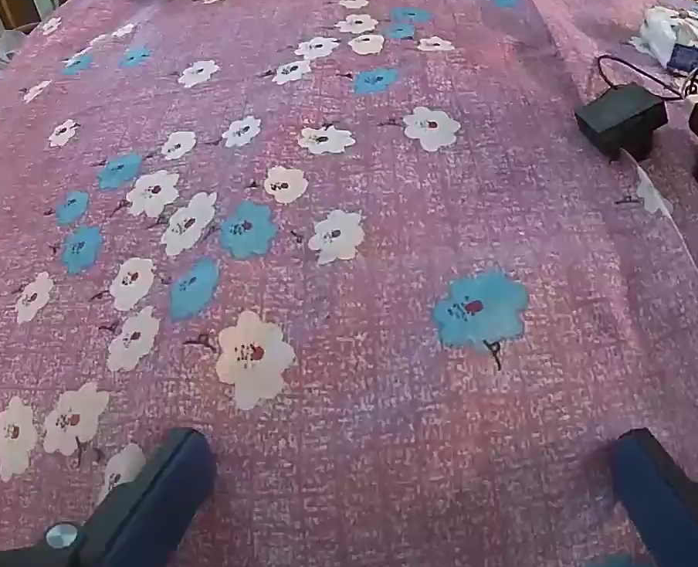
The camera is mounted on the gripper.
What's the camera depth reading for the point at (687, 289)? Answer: 4.8 inches
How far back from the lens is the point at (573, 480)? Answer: 3.9 inches
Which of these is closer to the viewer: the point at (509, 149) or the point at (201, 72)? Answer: The point at (509, 149)
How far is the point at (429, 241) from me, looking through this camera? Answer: 5.7 inches
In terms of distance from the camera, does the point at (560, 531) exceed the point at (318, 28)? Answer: No
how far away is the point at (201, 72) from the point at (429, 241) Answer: 6.4 inches
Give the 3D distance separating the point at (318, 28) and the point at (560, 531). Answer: 10.1 inches
